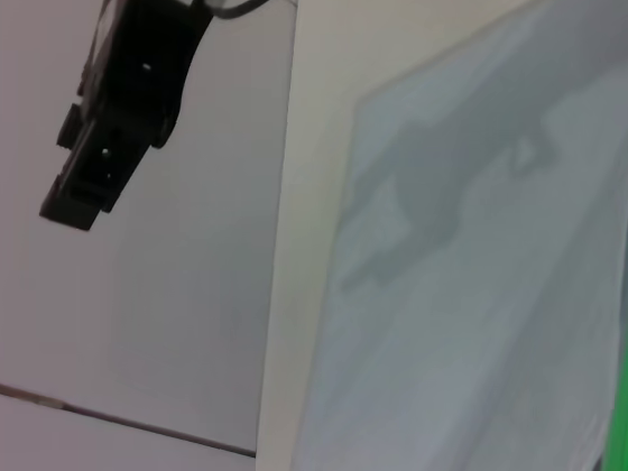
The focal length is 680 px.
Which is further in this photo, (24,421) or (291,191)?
(291,191)

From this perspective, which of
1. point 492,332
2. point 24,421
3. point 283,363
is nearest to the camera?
point 492,332

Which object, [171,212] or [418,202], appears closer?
[418,202]

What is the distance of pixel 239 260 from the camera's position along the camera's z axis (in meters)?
0.456

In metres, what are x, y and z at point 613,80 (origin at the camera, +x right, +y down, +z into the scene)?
(0.112, -0.058, 0.258)

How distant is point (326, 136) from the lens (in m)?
0.456

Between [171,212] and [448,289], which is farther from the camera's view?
[171,212]

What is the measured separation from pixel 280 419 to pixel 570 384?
0.664 feet

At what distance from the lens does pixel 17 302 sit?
0.350 m

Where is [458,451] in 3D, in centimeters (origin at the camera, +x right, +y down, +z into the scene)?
(5.5, 8.3, 26.2)

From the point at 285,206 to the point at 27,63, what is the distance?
185 mm

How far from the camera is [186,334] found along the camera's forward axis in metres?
0.408

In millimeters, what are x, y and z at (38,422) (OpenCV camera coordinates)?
(-134, 91, 335)

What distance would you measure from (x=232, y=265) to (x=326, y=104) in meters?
0.129

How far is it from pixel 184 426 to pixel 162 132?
29.0cm

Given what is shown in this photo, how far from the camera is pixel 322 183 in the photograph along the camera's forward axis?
441 mm

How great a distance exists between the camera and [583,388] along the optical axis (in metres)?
0.224

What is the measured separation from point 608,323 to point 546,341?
0.081 feet

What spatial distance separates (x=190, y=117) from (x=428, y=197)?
0.214 metres

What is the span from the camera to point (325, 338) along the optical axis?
372 mm

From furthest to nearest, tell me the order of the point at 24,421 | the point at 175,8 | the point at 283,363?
the point at 283,363 → the point at 24,421 → the point at 175,8

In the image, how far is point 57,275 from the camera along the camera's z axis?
0.369m

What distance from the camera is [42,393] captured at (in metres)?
0.341
